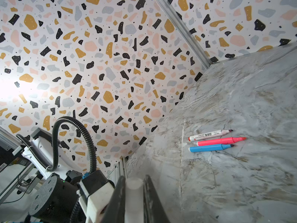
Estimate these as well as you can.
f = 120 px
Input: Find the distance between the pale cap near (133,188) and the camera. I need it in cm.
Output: Close to 8 centimeters.
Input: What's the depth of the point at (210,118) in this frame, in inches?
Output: About 18 inches.
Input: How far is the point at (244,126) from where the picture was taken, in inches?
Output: Approximately 14 inches.
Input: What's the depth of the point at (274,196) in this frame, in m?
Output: 0.24 meters, roughly.
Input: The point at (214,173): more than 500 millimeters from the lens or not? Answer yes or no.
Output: No
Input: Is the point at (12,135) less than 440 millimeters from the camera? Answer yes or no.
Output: No
